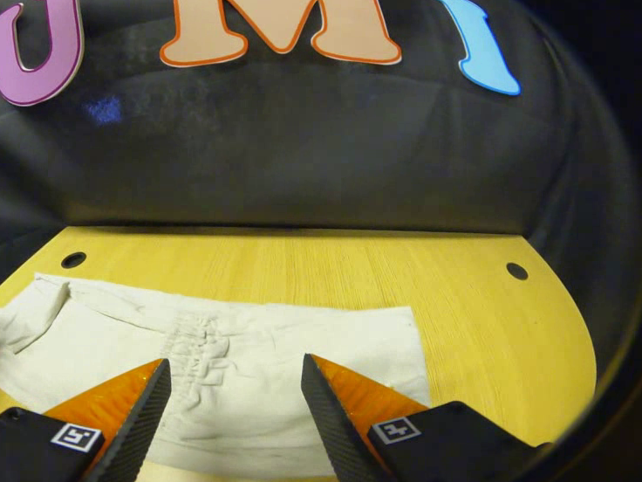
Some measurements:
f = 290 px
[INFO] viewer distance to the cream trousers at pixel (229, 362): 24.7 centimetres.
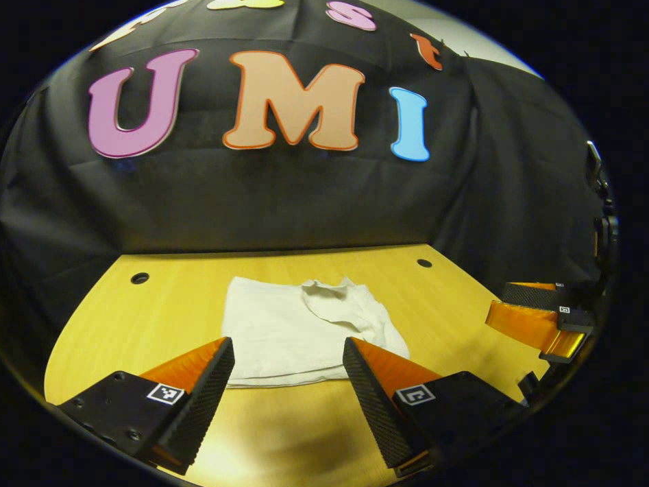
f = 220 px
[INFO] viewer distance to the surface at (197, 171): 40.3 centimetres.
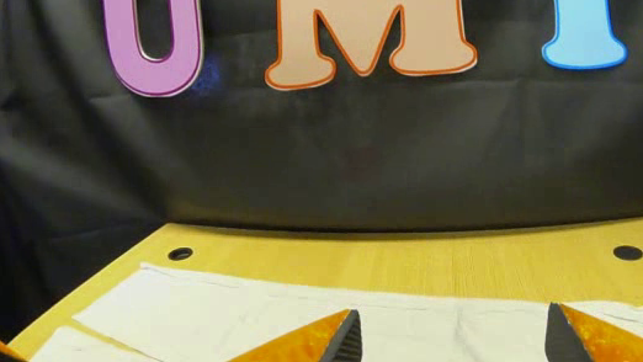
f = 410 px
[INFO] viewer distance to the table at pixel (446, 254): 64.7 centimetres.
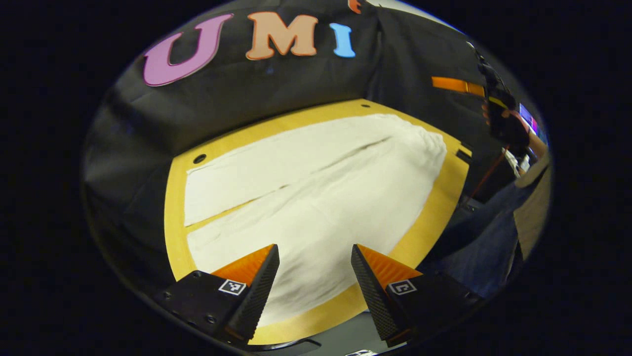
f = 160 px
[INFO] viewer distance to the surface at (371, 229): 26.3 centimetres.
